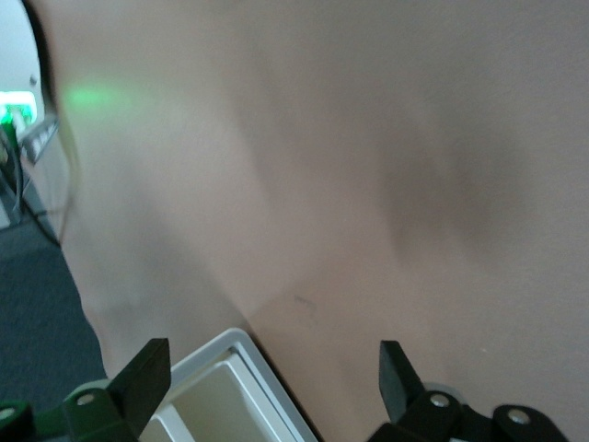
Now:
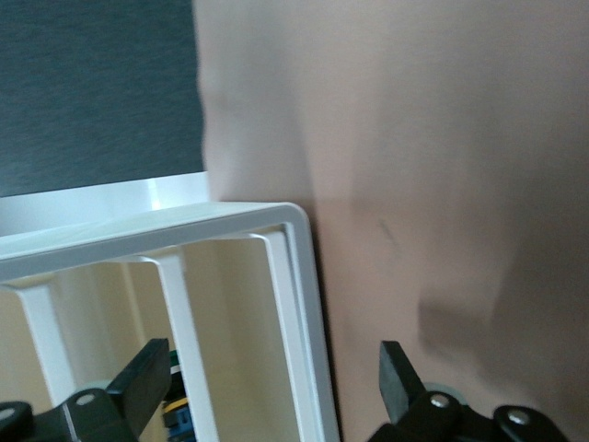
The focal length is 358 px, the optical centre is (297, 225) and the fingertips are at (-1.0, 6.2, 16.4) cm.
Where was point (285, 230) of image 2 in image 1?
[236, 349]
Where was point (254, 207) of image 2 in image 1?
[204, 347]
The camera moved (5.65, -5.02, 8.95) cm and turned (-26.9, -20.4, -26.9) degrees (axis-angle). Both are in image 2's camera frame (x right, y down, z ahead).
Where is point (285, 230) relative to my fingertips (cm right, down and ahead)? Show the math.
In image 1: (236, 349)
Lens distortion: small
With the camera's turn undone = (236, 349) rotated by (26.9, 20.4, 26.9) degrees = (354, 171)
Shift in x = 354 - 285 = 69 px
Pixels from centre = 354 - 297 = 57 px
Depth = (focal length · move right - pixels from centre · move ahead) / shift = (358 · 5.65 - 57 · 8.95) / 69 = (2022.7 - 510.15) / 69 = 1512.55 / 69 = 21.9 cm
Right of the camera = (x - centre x) · depth / focal length = (285 - 297) · 21.9 / 358 = -0.7 cm
Down from the camera = (y - centre y) · depth / focal length = (230 - 225) · 21.9 / 358 = 0.3 cm
Offset = (right, down, depth) - fingertips = (-0.7, 0.3, 21.9) - (-1.0, 6.2, 16.4) = (0.3, -5.9, 5.5) cm
Would the fingertips close on that exact spot? no
